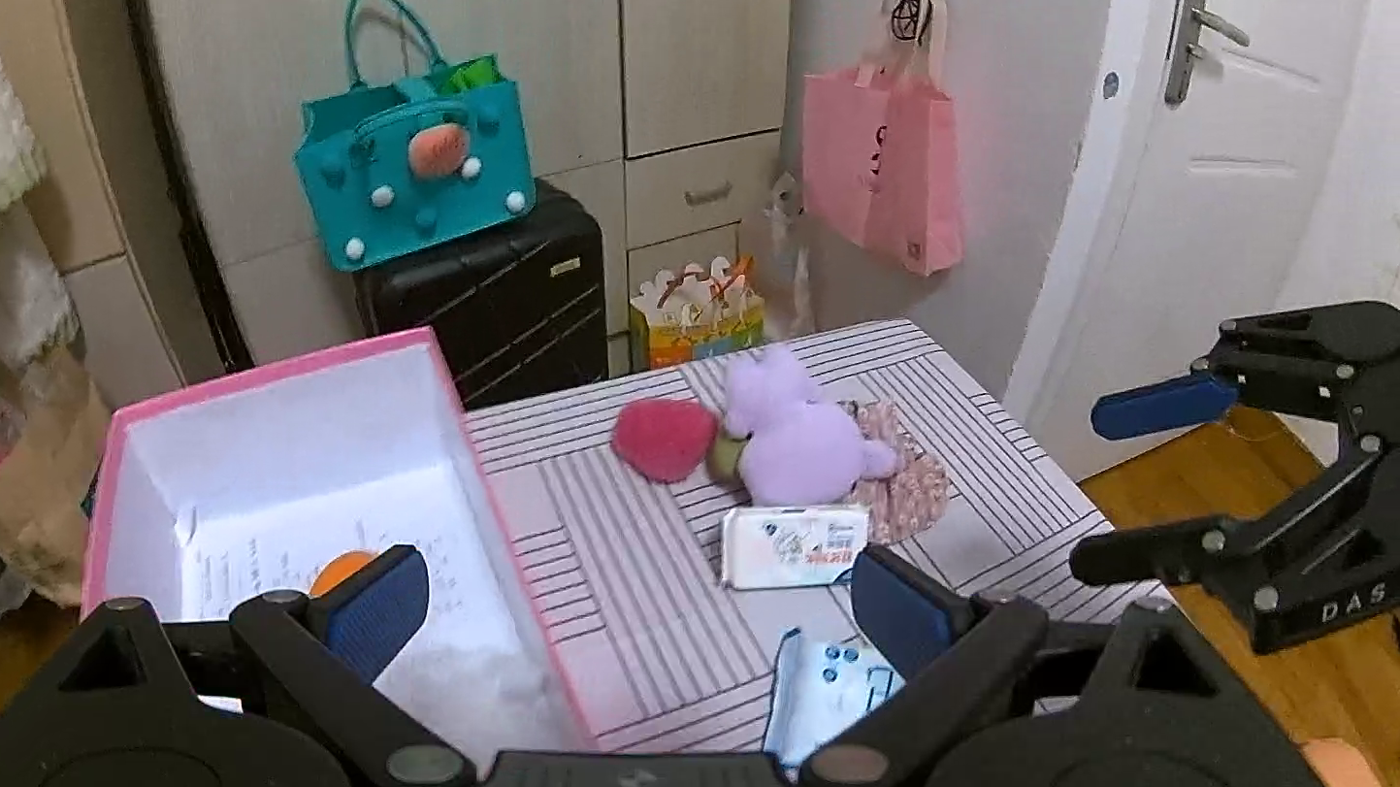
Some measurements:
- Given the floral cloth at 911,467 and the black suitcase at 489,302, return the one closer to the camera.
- The floral cloth.
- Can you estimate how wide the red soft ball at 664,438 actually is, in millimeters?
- About 61 millimeters.
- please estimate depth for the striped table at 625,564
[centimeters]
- About 41.4 centimeters.
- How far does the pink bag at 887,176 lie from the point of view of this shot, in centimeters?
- About 101.2 centimeters.
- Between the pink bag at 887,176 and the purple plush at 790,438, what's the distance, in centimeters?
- About 75.2 centimeters.
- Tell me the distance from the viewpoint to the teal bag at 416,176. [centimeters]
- About 87.1 centimeters.
